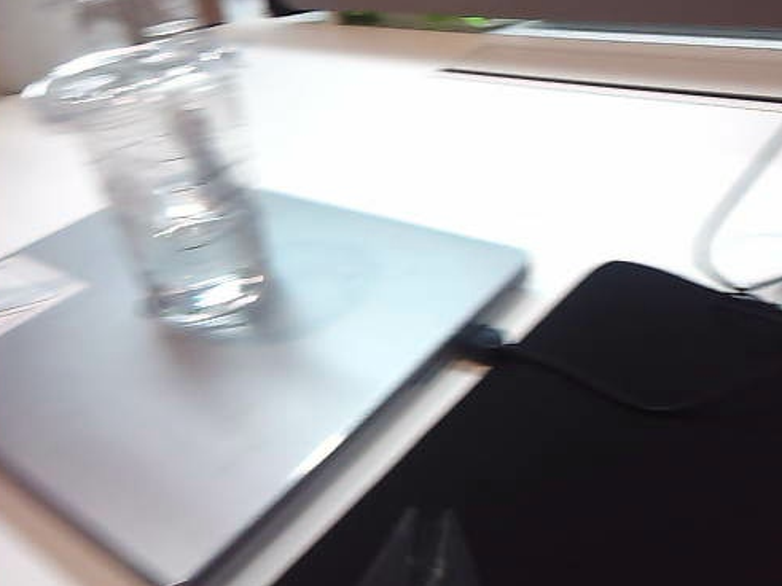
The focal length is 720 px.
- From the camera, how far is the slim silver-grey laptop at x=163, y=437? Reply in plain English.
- The distance from the camera to the slim silver-grey laptop at x=163, y=437 comes out to 302 mm.
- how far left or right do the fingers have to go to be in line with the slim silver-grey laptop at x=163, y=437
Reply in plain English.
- The left/right displacement of the slim silver-grey laptop at x=163, y=437 relative to the tool tip is 134 mm left.
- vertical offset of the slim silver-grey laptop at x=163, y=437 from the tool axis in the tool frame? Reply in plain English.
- The TCP, moving up or down in gripper coordinates to center on the slim silver-grey laptop at x=163, y=437, needs to go 139 mm down.
